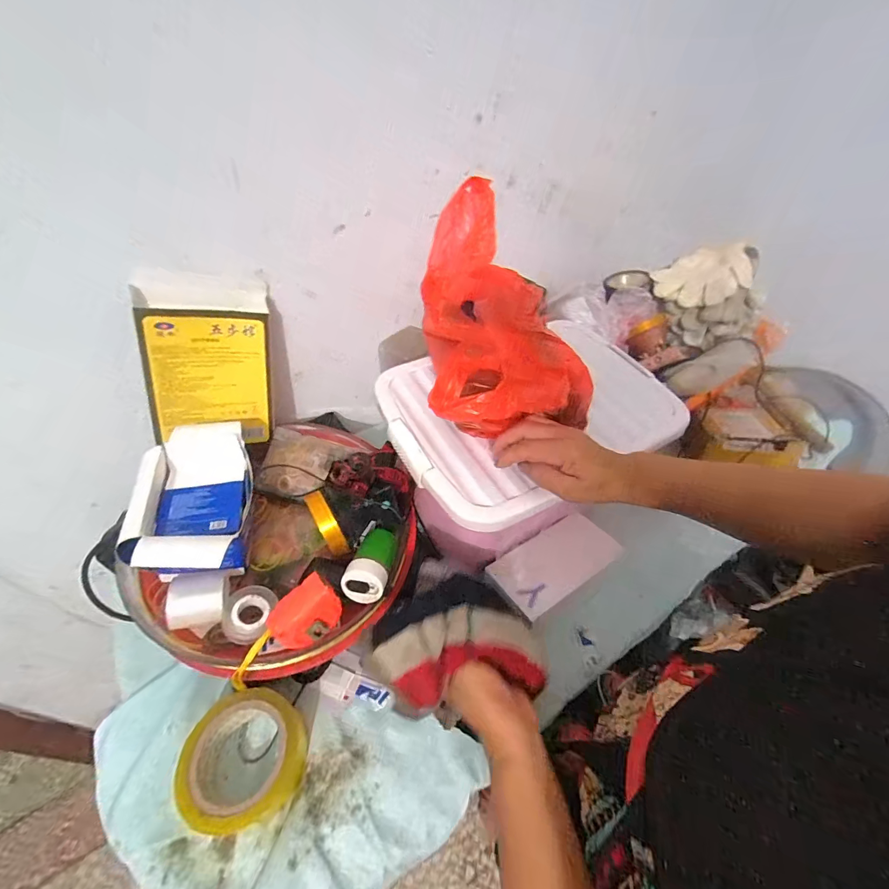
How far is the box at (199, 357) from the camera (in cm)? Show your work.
Opposite edges: (160, 269), (160, 444)
Actual size ≈ 21.9 cm
Apparent size = 444 - 269 = 175 px
Focal length ≈ 390 px
Depth = focal length · actual size / apparent size = 390 · 21.9 / 175 = 48.8 cm
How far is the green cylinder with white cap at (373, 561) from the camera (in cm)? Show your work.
Opposite edges: (390, 531), (354, 602)
Actual size ≈ 9.7 cm
Apparent size = √((390 - 354)² + (602 - 531)²) = 80 px
Depth = focal length · actual size / apparent size = 390 · 9.7 / 80 = 47.3 cm
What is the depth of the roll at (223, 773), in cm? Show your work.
Opposite edges: (234, 691), (234, 834)
Actual size ≈ 14.2 cm
Apparent size = 834 - 691 = 143 px
Depth = focal length · actual size / apparent size = 390 · 14.2 / 143 = 38.7 cm
